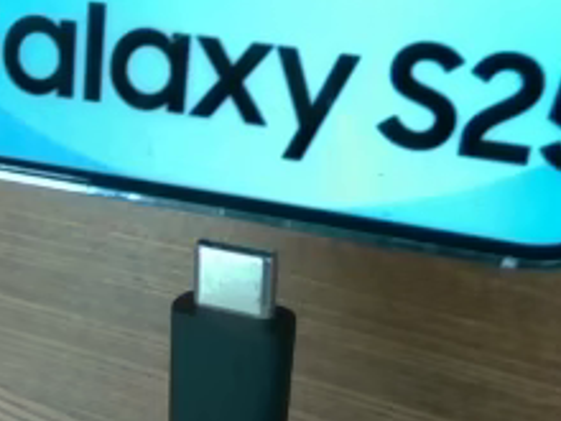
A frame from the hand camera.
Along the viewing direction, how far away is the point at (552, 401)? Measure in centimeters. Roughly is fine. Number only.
27
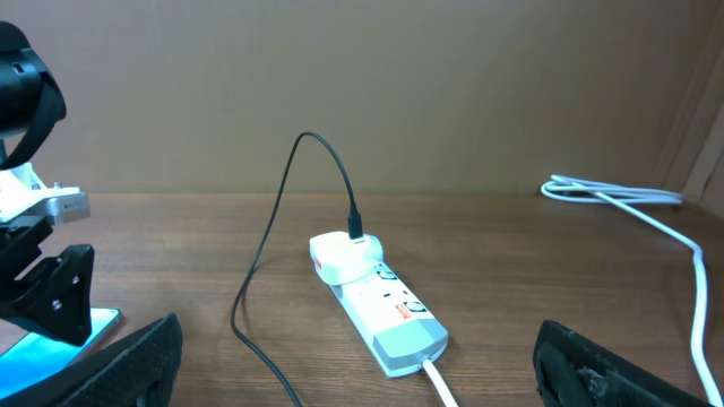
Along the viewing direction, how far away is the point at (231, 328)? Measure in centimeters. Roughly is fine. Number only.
36
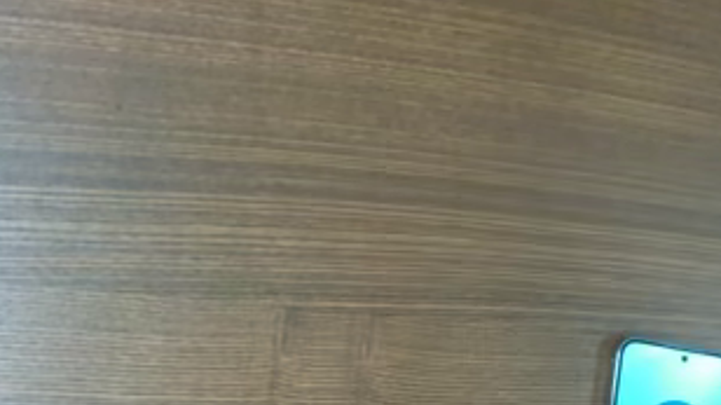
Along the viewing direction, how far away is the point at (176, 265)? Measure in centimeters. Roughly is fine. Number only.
33
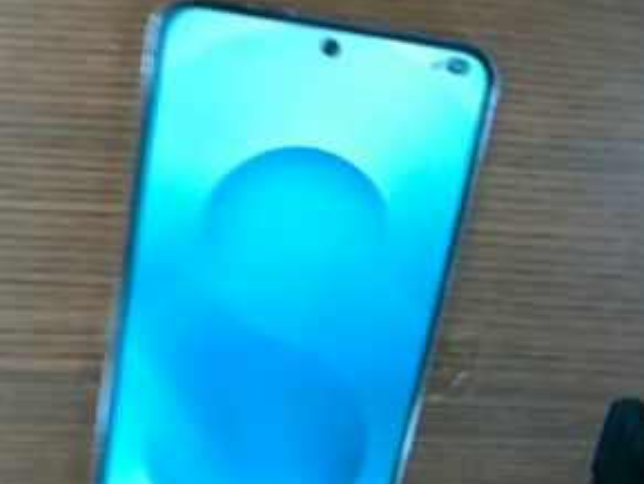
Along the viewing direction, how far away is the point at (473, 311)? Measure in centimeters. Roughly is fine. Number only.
18
